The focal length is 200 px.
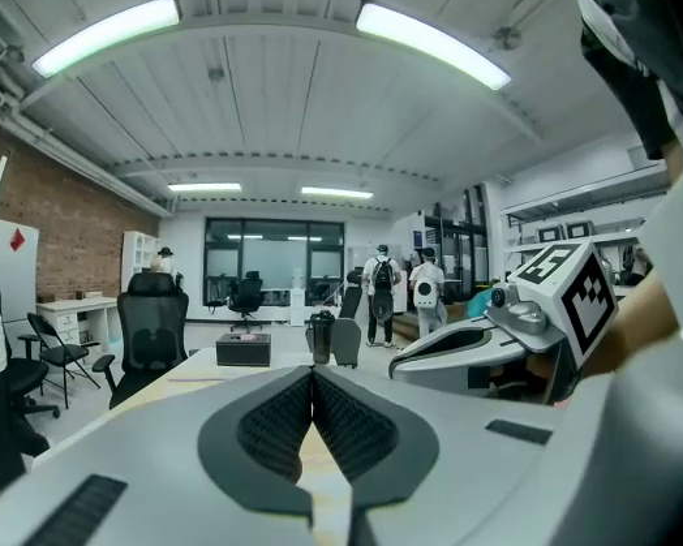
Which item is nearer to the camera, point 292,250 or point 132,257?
point 132,257

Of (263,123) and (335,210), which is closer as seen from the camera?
(263,123)

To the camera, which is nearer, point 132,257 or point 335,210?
point 132,257

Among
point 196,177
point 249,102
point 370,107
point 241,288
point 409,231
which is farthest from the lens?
point 409,231

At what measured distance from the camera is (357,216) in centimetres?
517.2

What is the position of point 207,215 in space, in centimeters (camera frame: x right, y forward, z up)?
(-318.2, 396.4, 139.4)

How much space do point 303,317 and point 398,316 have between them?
94.67 inches

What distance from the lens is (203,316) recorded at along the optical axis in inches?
155.19

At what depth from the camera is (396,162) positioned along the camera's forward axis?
3.002 meters

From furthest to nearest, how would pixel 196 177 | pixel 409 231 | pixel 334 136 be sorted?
pixel 409 231
pixel 196 177
pixel 334 136

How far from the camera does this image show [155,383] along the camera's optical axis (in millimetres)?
409

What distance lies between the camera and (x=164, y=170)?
2.079m

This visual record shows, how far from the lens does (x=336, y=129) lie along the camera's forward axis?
219.4 cm

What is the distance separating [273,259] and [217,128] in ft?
10.290

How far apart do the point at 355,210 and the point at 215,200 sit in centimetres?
358.7

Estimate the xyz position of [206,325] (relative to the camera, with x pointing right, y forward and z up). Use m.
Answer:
(-3.083, 3.846, -1.249)

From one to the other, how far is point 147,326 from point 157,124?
243.5 cm

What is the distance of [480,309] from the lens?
329.0cm

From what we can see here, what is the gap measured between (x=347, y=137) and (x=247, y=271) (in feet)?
11.733

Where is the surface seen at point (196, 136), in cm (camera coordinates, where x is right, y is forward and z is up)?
(-186.3, 184.1, 183.8)

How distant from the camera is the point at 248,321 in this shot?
4.194m

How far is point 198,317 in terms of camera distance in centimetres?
389.9

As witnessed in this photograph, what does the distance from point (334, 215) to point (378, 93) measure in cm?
343.3
